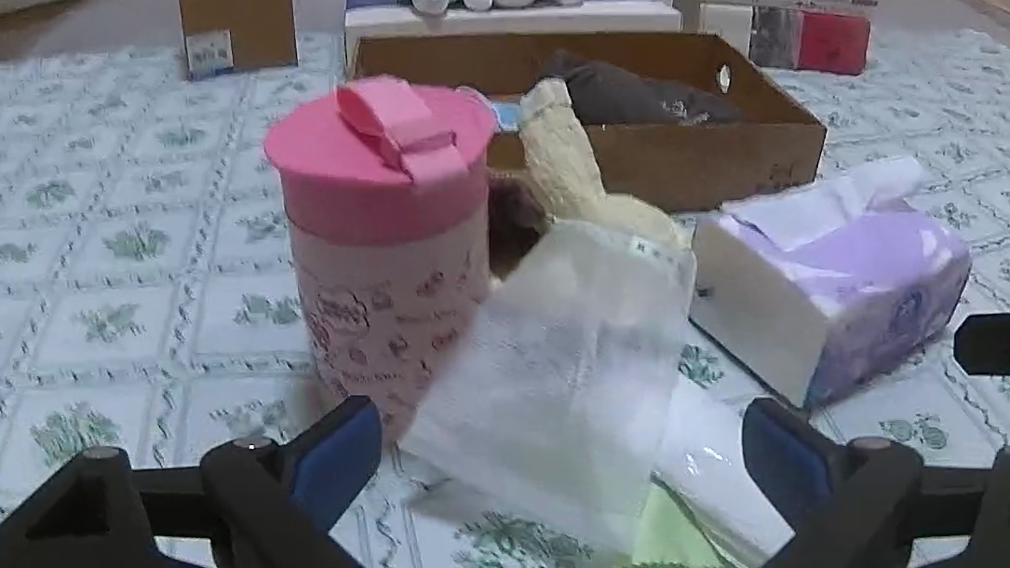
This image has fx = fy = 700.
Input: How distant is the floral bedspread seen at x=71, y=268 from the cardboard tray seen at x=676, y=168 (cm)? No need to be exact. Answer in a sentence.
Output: The Euclidean distance from the cardboard tray seen at x=676, y=168 to the floral bedspread seen at x=71, y=268 measures 41 cm.
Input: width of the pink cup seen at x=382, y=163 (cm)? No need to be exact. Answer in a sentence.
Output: A gripper closing on the pink cup seen at x=382, y=163 needs an opening of about 8 cm.
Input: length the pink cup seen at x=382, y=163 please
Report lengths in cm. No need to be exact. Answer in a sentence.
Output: The actual length of the pink cup seen at x=382, y=163 is close to 12 cm.
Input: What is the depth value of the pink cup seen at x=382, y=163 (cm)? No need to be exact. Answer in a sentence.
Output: The estimated depth of the pink cup seen at x=382, y=163 from the camera is 24 cm.
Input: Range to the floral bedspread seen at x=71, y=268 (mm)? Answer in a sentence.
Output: Relative to the camera, the floral bedspread seen at x=71, y=268 sits at a depth of 365 mm.
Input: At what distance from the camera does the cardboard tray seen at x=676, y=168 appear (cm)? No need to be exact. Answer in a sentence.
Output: Measured from the camera, the cardboard tray seen at x=676, y=168 is 46 cm away.
